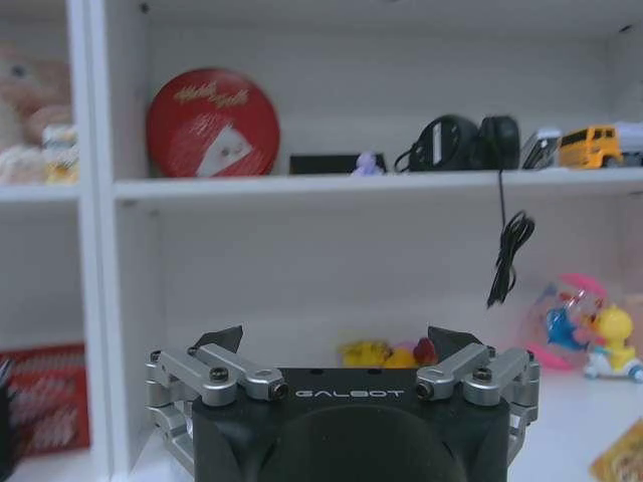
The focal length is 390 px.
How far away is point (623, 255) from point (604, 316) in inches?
10.91

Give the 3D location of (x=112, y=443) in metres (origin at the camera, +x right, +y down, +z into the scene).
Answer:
(-0.239, 0.232, 0.455)

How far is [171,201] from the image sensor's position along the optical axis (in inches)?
20.62

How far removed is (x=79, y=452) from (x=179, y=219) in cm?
37.5

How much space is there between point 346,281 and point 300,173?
0.23m

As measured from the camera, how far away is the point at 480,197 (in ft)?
2.25

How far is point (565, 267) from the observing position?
0.83 metres

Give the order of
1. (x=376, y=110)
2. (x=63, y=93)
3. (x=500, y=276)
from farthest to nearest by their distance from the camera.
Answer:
(x=376, y=110), (x=63, y=93), (x=500, y=276)

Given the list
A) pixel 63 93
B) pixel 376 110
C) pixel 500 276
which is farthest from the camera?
pixel 376 110

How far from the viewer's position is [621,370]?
64.2 centimetres

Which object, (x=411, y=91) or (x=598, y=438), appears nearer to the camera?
(x=598, y=438)

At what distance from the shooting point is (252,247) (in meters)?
0.72

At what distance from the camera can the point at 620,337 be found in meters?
0.65

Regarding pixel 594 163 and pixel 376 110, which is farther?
pixel 376 110

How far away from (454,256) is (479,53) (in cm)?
42.4

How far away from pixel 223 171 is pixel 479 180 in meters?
0.39

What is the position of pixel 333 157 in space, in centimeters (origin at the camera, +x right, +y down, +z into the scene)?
(2.8, -14.8, 66.2)

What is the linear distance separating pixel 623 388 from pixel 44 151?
0.90 metres

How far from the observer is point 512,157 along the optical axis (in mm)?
577

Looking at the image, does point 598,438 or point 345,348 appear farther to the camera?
point 345,348

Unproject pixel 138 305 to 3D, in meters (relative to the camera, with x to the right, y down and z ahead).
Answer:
(-0.244, 0.084, 0.536)

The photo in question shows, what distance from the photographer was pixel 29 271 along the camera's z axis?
25.78 inches

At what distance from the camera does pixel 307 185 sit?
0.50 metres
